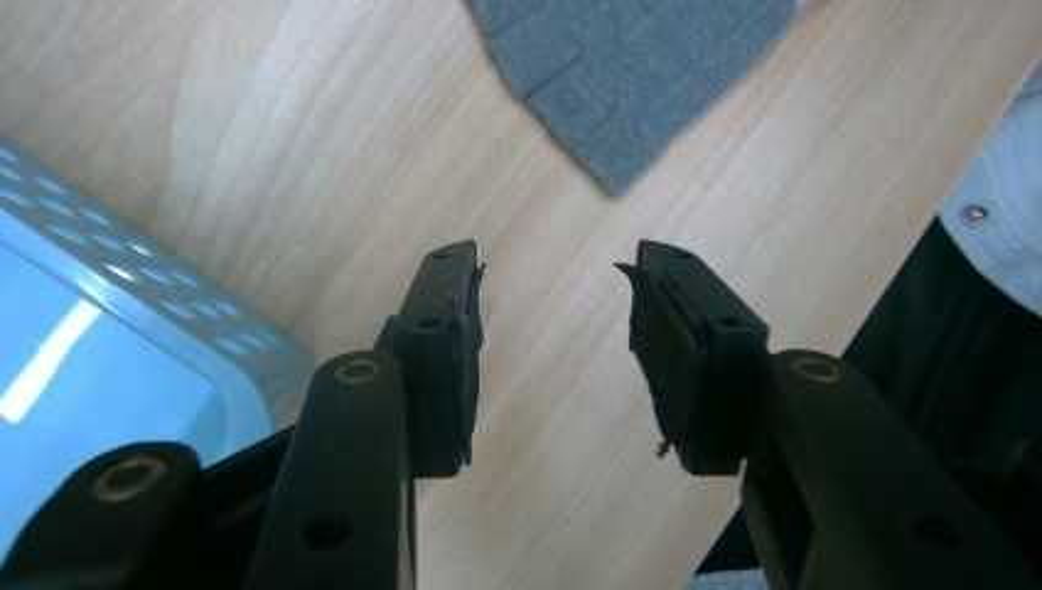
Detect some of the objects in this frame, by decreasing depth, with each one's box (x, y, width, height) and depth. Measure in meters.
gray cloth: [472, 0, 324, 194], 0.190 m
blue plastic basket: [0, 140, 312, 420], 0.173 m

